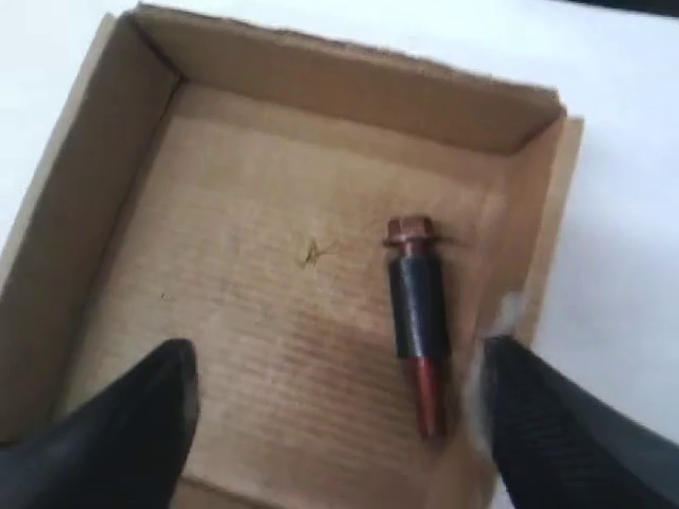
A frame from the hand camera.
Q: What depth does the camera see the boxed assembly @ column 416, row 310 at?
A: ~16.8 centimetres
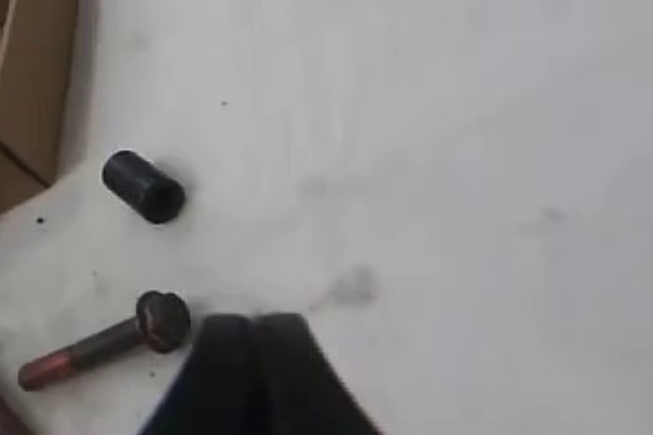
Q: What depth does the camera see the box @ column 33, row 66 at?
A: ~39.4 centimetres
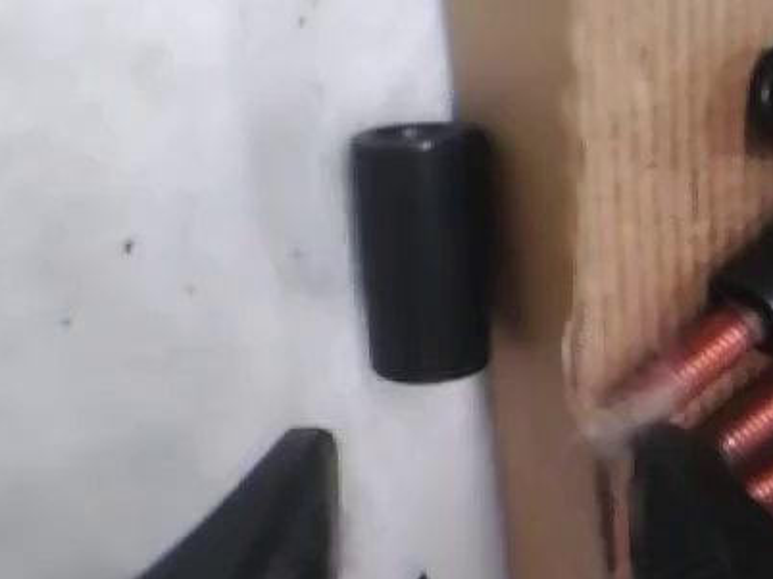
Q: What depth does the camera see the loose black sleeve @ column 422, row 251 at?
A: ~13.2 centimetres
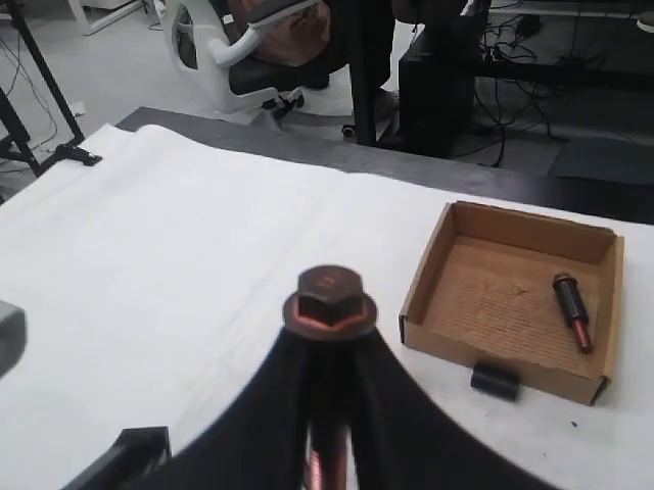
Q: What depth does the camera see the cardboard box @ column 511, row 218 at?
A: ~48.5 centimetres
